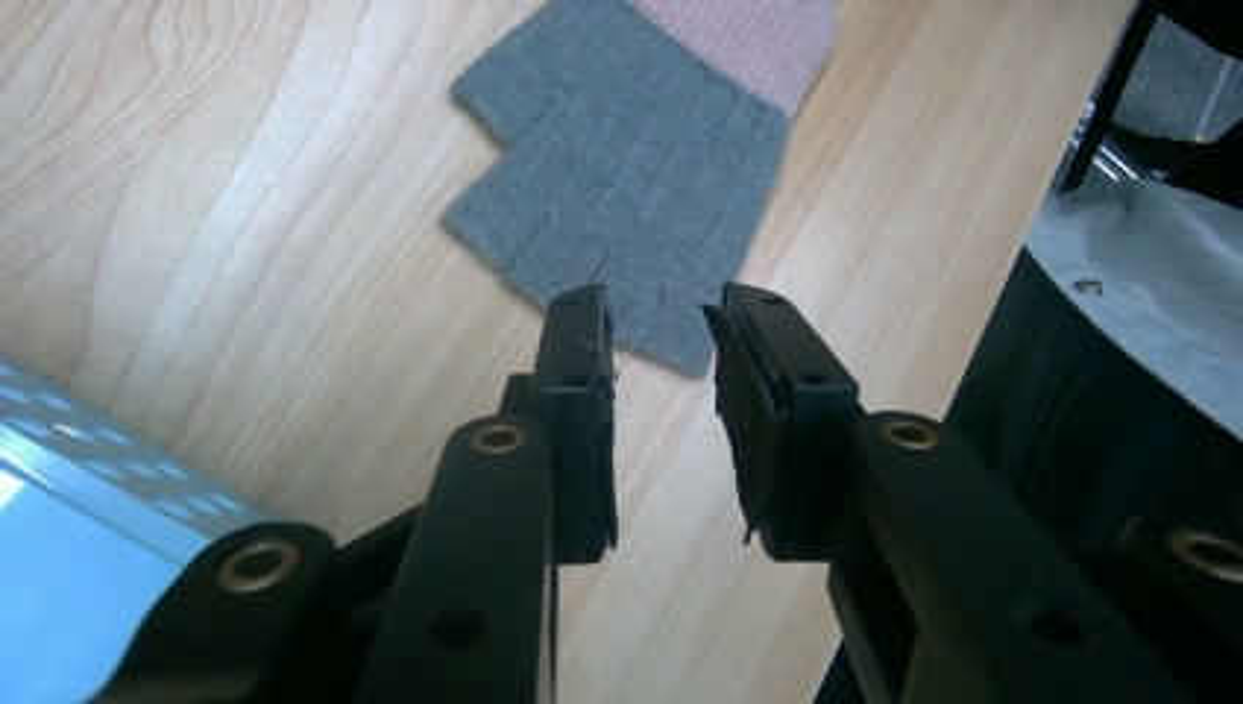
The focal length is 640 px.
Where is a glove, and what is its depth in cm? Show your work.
Location: (637, 95)
Endpoints: (465, 75), (769, 191)
Size in pixels = sqrt((769 - 465)^2 + (191 - 75)^2) = 325 px
Real size ≈ 10.9 cm
Distance = focal length * real size / size in pixels = 640 * 10.9 / 325 = 21.5 cm
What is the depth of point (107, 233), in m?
0.175
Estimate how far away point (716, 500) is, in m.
0.206
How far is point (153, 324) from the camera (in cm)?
17.4
